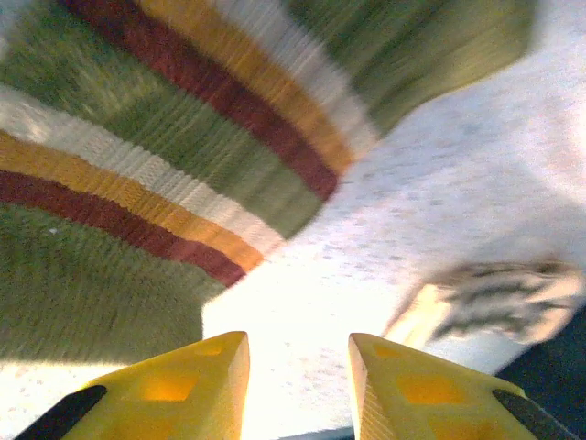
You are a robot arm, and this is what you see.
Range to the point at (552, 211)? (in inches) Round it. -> Estimated at 10 in.
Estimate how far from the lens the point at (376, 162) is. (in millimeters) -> 137 mm or so.
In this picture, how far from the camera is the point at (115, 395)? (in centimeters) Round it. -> Maybe 6 cm.
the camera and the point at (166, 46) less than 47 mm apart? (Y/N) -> N
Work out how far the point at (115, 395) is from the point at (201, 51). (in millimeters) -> Roughly 69 mm in a straight line.
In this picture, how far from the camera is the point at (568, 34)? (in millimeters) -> Approximately 138 mm.
